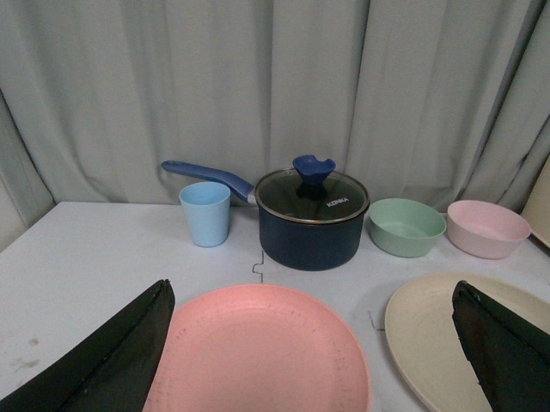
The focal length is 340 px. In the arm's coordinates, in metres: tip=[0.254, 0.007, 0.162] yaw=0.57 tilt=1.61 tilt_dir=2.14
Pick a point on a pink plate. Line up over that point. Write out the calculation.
Pink plate: at (254, 348)
Where the gripper would land: below the picture
Offset right in the picture ≈ -0.022 m
Offset up in the picture ≈ 0.191 m
Picture right, in the arm's axes = (cos(yaw), sin(yaw)) = (cos(0.57), sin(0.57)) = (0.842, 0.540)
Picture up, in the arm's axes = (-sin(yaw), cos(yaw)) = (-0.540, 0.842)
Move = offset right × picture right + offset up × picture up = -0.022 × (0.842, 0.540) + 0.191 × (-0.540, 0.842) = (-0.122, 0.149) m
New position = tip + move = (0.254, 0.007) + (-0.122, 0.149) = (0.132, 0.156) m
Distance to move = √((-0.122)² + 0.149²) = 0.193 m
Lined up already (within 0.02 m)? 0.193 ≥ 0.02, so no
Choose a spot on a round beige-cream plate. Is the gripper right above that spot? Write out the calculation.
Round beige-cream plate: at (407, 317)
Where the gripper would land: below the picture
Offset right in the picture ≈ 0.159 m
Offset up in the picture ≈ 0.224 m
Picture right, in the arm's axes = (cos(yaw), sin(yaw)) = (cos(0.57), sin(0.57)) = (0.842, 0.540)
Picture up, in the arm's axes = (-sin(yaw), cos(yaw)) = (-0.540, 0.842)
Move = offset right × picture right + offset up × picture up = 0.159 × (0.842, 0.540) + 0.224 × (-0.540, 0.842) = (0.013, 0.274) m
New position = tip + move = (0.254, 0.007) + (0.013, 0.274) = (0.267, 0.281) m
Distance to move = √(0.013² + 0.274²) = 0.274 m
Lined up (within 0.02 m)? 0.274 ≥ 0.02, so no
